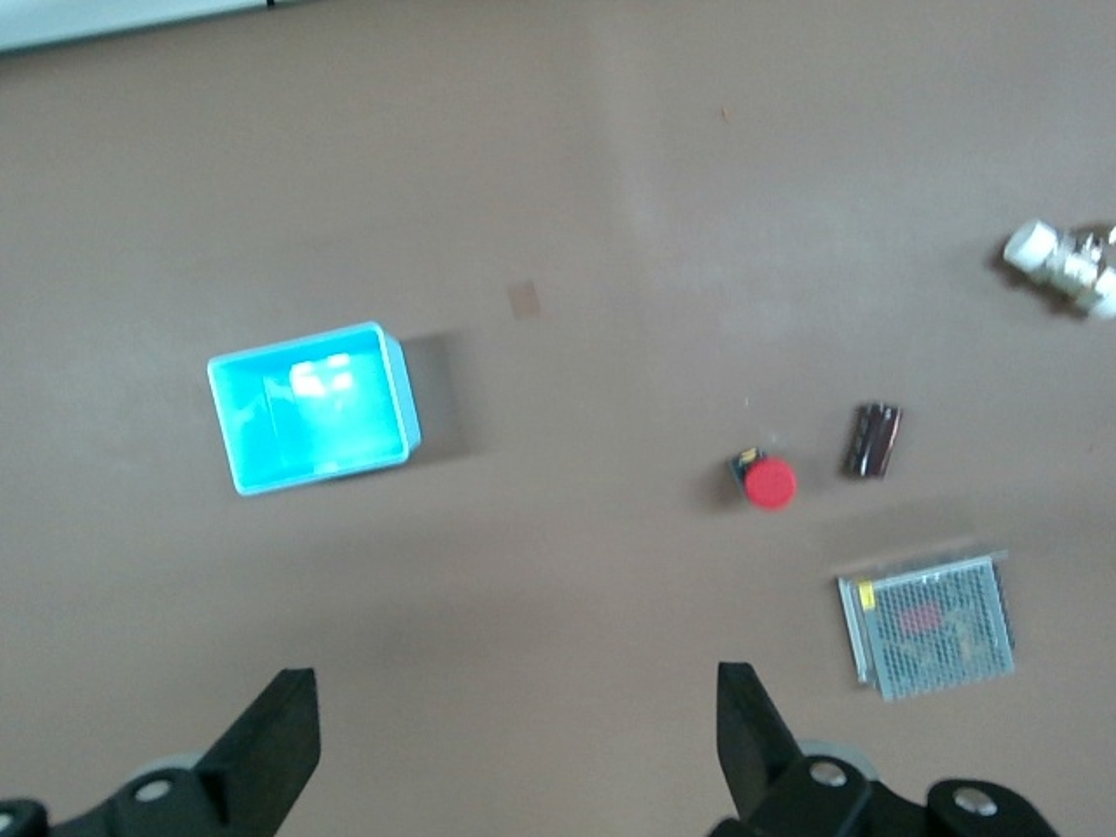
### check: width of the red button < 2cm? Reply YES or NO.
NO

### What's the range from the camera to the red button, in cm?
51.0cm

